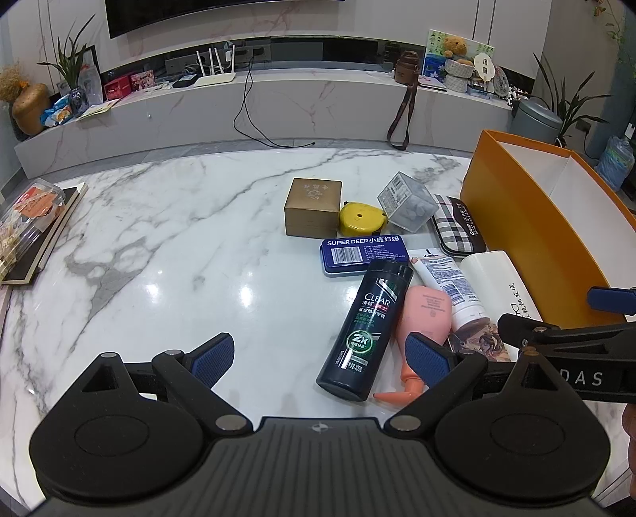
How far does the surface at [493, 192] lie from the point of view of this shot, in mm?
About 286 millimetres from the camera.

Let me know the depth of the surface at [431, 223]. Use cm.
Approximately 33.5 centimetres.

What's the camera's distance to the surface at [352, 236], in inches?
It's roughly 12.4 inches from the lens.

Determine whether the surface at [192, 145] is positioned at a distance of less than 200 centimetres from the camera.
Yes.

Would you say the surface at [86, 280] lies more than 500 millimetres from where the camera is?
No.

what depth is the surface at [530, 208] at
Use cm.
That's 23.5 centimetres.

